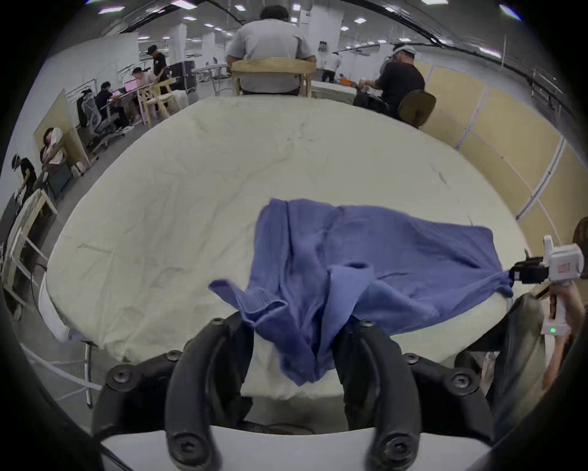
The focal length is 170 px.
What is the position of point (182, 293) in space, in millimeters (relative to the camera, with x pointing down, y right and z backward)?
(59, -115, -150)

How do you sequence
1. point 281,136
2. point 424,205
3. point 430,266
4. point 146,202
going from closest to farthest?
point 430,266
point 146,202
point 424,205
point 281,136

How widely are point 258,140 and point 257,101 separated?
0.490 m

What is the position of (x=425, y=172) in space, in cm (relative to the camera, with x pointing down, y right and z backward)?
(-18.7, 38.2, -39.1)

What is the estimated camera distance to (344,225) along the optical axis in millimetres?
193

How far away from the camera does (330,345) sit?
9.4 cm

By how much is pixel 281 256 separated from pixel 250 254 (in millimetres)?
39

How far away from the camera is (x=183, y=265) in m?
0.169

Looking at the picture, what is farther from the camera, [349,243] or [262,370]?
[349,243]

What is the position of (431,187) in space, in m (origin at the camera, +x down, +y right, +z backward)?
(-0.123, 0.345, -0.340)

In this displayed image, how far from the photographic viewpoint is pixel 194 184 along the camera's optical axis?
0.249 m

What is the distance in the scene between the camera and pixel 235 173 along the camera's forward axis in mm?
272

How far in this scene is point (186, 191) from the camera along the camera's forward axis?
0.237 m

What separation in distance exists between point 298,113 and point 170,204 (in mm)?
535

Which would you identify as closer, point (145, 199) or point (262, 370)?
point (262, 370)

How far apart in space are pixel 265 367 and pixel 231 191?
0.754 feet

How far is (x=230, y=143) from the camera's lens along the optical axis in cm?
33.7

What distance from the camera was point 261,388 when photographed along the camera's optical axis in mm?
112

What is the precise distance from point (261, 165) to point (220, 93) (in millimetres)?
1704

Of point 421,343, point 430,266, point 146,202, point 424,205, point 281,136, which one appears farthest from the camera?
point 281,136

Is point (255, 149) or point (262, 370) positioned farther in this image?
point (255, 149)

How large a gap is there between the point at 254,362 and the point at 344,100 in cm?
214.6

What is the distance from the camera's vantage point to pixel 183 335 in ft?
0.415
